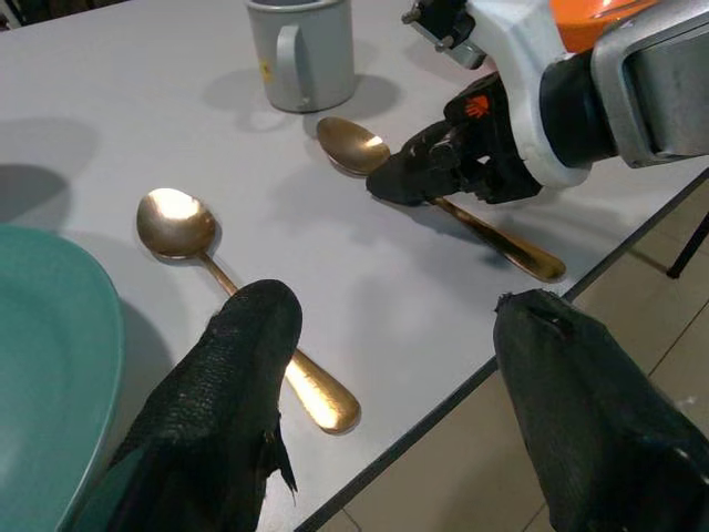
Operator: What's the spatial distance between pixel (207, 357) and the teal plate seen at (44, 366)? Use a full sentence.
Robot: The teal plate seen at (44, 366) lies at a distance from pixel (207, 357) of about 17.4 cm.
Operator: What's the camera depth reading for pixel (234, 196)? Use a full sentence.
Robot: The distance from the camera to pixel (234, 196) is 29.8 cm.
Operator: Work out how far pixel (318, 111) is from pixel (396, 192). Use a full sentence.
Robot: Going straight from pixel (318, 111) to pixel (396, 192) covers 13.9 cm.
Operator: Guess how far the teal plate seen at (44, 366) is from the lens. Use a full sentence.
Robot: Looking through the camera, the teal plate seen at (44, 366) is about 19.7 cm away.
Operator: which is deeper pixel (207, 357) or pixel (17, 421)
Use a full sentence.
Robot: Out of pixel (207, 357) and pixel (17, 421), the one further from the camera is pixel (17, 421).
Operator: What distance separates pixel (291, 103) from the camera? Use a full sentence.
Robot: The distance between the lens and pixel (291, 103) is 35.5 cm.
Operator: Could you tell me how far apart pixel (17, 421) and pixel (470, 308) really are? Use a full sentence.
Robot: Between pixel (17, 421) and pixel (470, 308), the distance is 20.6 cm.
